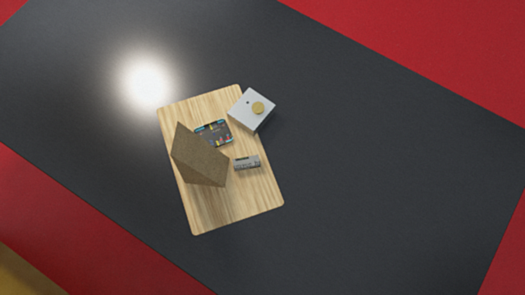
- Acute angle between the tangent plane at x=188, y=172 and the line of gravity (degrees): 0°
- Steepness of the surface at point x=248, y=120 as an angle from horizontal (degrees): 0°
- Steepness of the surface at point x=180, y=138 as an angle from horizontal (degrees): 62°
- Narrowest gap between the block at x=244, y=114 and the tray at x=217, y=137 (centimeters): 0.9 centimetres
